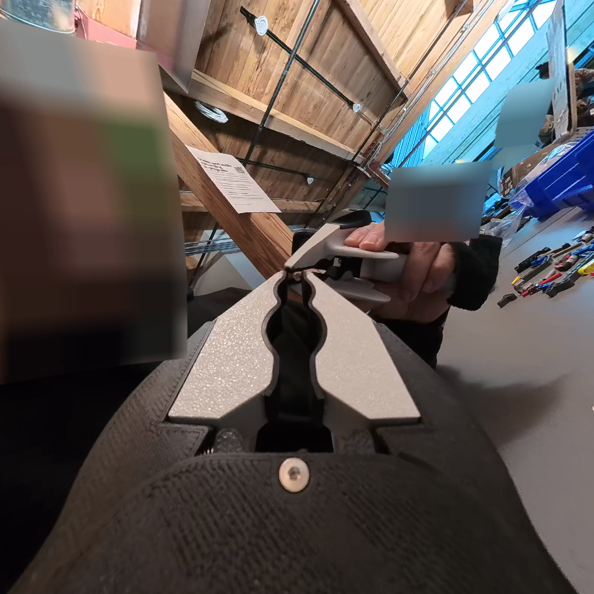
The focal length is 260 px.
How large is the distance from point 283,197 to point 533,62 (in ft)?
15.775

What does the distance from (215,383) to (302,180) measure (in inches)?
202.04

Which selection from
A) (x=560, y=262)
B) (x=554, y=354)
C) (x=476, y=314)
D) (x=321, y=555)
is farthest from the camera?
(x=476, y=314)

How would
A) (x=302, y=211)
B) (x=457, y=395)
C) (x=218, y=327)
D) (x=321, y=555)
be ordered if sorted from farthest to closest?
1. (x=302, y=211)
2. (x=457, y=395)
3. (x=218, y=327)
4. (x=321, y=555)

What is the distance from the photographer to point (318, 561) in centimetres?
4.0

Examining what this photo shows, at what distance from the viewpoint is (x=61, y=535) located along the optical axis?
0.147 feet

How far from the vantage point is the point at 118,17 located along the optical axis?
4.831ft

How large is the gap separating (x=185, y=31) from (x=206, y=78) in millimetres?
1234

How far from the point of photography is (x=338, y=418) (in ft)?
0.229

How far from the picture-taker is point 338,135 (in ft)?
14.502

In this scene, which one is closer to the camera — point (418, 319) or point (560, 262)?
point (418, 319)

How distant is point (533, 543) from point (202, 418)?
0.224ft

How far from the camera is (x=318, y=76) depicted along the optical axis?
3127 millimetres

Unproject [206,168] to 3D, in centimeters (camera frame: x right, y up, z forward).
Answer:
(-39.7, 56.2, 111.4)

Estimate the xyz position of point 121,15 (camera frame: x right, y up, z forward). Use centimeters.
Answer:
(-102.2, 163.9, 147.3)

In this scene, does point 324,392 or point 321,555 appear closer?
point 321,555

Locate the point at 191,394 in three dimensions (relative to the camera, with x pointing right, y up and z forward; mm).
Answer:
(-28, -26, 69)

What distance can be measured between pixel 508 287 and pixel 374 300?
419 millimetres

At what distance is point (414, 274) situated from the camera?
0.638 ft

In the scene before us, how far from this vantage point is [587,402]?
0.157 meters

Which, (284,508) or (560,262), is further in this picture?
(560,262)

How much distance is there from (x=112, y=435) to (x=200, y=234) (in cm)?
423.5

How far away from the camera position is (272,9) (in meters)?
2.335
